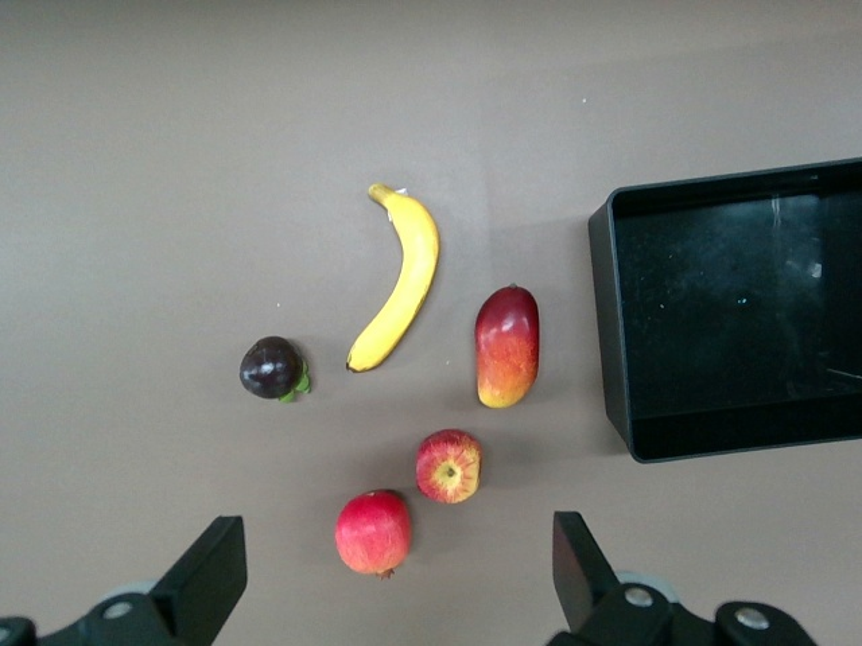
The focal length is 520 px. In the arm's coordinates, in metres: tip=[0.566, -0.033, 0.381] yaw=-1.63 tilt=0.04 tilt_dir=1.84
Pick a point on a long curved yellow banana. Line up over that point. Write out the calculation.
Long curved yellow banana: at (411, 218)
Where the gripper would land: (438, 350)
Offset right in the picture ≈ -0.022 m
Offset up in the picture ≈ 0.136 m
Picture right, in the arm's axes = (cos(yaw), sin(yaw)) = (cos(-1.63), sin(-1.63)) = (-0.059, -0.998)
Picture up, in the arm's axes = (-sin(yaw), cos(yaw)) = (0.998, -0.059)
Move = offset right * picture right + offset up * picture up = -0.022 * (-0.059, -0.998) + 0.136 * (0.998, -0.059) = (0.137, 0.014) m
Goal = tip + move = (0.566, -0.033) + (0.137, 0.014) = (0.703, -0.019) m
Length of the move = sqrt(0.137^2 + 0.014^2) = 0.138 m
Already lined up (within 0.02 m)? 0.138 >= 0.02, so no
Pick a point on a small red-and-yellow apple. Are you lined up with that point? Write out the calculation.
Small red-and-yellow apple: at (450, 451)
Where the gripper would land: (438, 350)
Offset right in the picture ≈ 0.011 m
Offset up in the picture ≈ -0.089 m
Picture right, in the arm's axes = (cos(yaw), sin(yaw)) = (cos(-1.63), sin(-1.63)) = (-0.059, -0.998)
Picture up, in the arm's axes = (-sin(yaw), cos(yaw)) = (0.998, -0.059)
Move = offset right * picture right + offset up * picture up = 0.011 * (-0.059, -0.998) + (-0.089) * (0.998, -0.059) = (-0.089, -0.006) m
Goal = tip + move = (0.566, -0.033) + (-0.089, -0.006) = (0.477, -0.039) m
Length of the move = sqrt((-0.089)^2 + (-0.006)^2) = 0.089 m
Lined up (within 0.02 m)? 0.089 >= 0.02, so no
